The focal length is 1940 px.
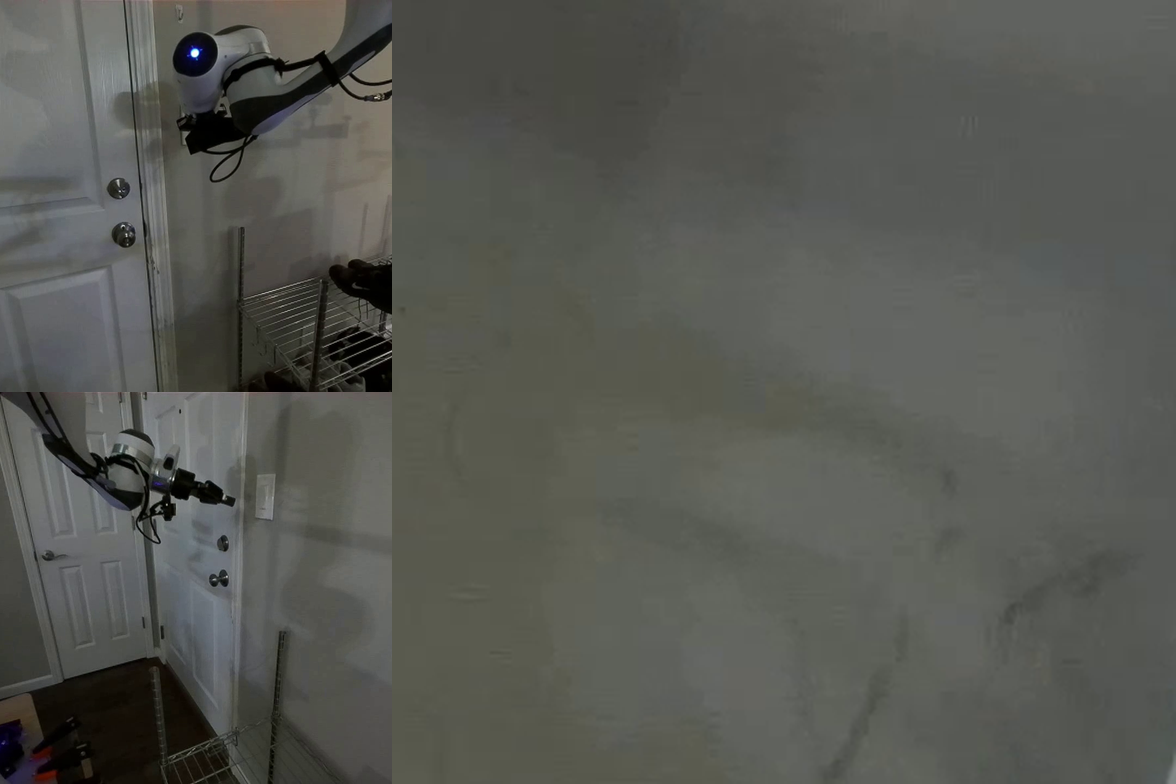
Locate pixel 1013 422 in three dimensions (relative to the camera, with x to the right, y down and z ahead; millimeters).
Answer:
(35, 5, 300)

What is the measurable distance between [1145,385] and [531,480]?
0.11 meters

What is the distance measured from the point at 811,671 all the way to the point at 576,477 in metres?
0.06

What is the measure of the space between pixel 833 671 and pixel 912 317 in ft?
0.19

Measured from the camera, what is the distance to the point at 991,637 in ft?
0.96

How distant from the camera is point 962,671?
0.970 feet

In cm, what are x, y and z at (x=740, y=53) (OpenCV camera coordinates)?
(-0.6, -5.5, 33.6)

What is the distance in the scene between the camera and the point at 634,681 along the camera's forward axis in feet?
1.06

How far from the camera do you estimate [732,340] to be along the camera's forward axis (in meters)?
0.33

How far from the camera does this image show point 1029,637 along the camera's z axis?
29.1cm

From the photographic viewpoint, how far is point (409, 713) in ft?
1.13

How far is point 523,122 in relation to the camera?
1.165 ft

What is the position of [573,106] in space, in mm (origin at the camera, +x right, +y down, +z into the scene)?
(-34, -48, 351)

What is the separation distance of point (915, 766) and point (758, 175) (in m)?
0.10

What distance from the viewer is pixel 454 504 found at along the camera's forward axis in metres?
0.35

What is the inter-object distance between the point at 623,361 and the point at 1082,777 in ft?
0.35

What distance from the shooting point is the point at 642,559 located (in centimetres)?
32.7

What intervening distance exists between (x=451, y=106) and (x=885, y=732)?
0.458 feet
